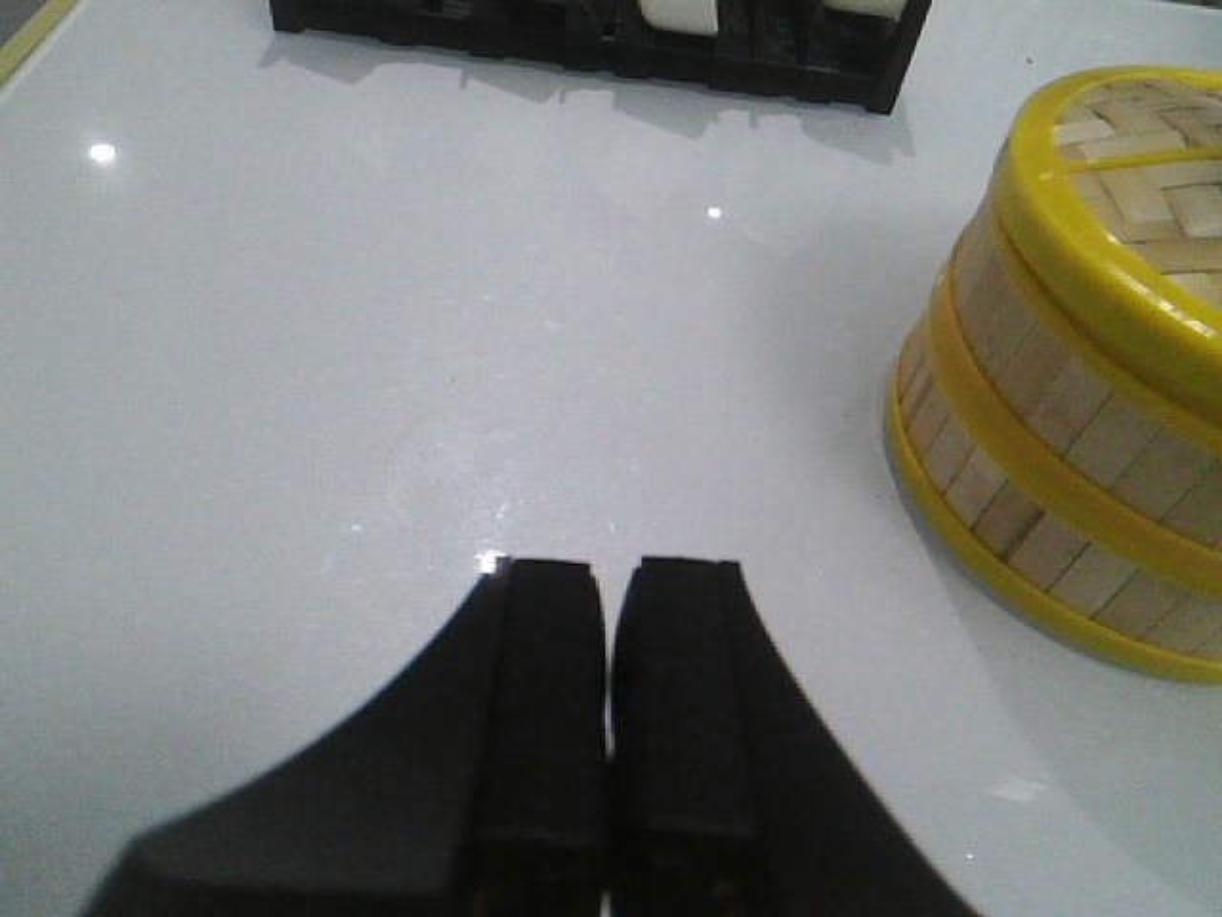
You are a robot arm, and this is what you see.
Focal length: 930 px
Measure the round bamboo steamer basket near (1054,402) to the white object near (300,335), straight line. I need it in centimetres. About 31.5 cm, straight-line.
